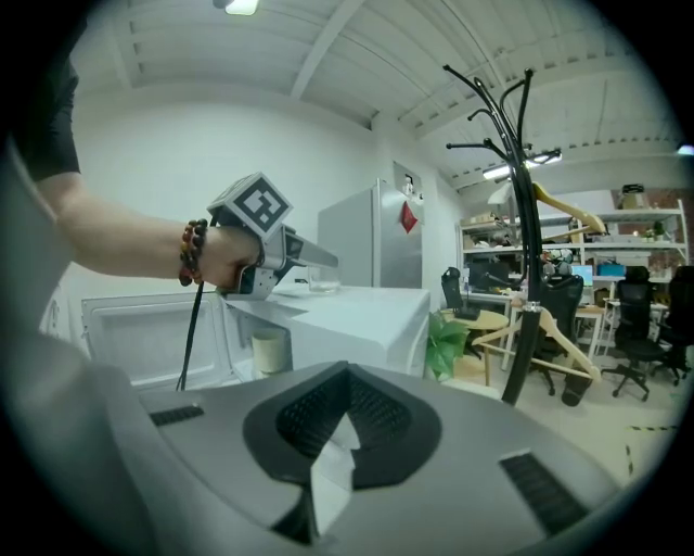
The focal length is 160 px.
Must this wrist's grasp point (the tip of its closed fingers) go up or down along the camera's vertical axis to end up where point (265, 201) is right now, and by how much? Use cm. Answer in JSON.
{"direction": "up", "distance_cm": 14.3}

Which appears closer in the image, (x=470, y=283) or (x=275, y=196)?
(x=275, y=196)

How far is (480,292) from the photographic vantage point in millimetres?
2097

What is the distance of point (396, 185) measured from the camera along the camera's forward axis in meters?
1.404

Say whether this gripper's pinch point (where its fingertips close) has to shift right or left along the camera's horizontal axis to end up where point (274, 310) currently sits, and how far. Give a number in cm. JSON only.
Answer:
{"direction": "left", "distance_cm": 9.2}

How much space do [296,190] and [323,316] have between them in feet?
4.033

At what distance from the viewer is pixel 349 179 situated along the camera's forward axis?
1.368 metres

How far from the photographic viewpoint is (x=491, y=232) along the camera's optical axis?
2.399 meters

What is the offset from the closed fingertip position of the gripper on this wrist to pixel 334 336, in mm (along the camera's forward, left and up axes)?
(13, 1, 7)

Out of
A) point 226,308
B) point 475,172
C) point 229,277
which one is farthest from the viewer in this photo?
point 475,172

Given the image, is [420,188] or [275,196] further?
[420,188]

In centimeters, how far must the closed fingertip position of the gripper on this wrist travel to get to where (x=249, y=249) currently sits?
16.1

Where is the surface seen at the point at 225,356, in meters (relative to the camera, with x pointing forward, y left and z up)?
(0.351, 0.318, -0.214)

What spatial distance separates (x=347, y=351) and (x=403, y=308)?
3.99 inches

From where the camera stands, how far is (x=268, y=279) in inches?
8.43

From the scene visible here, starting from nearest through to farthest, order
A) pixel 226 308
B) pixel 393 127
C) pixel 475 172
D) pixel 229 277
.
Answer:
pixel 229 277 < pixel 226 308 < pixel 393 127 < pixel 475 172

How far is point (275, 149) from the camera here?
1.012 meters

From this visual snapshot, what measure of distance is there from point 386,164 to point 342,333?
5.755 feet

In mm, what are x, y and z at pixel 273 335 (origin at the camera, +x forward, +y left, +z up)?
(380, 180, -149)

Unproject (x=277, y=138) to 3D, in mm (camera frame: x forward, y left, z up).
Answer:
(1008, 535, 1077)

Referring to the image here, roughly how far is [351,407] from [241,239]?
20.6 centimetres

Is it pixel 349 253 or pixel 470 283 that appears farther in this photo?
pixel 470 283

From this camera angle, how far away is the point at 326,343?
123 millimetres

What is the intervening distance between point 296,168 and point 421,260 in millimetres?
1142

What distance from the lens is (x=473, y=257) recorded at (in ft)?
8.726

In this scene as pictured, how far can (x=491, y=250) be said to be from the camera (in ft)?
7.146

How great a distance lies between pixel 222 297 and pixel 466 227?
10.907 ft
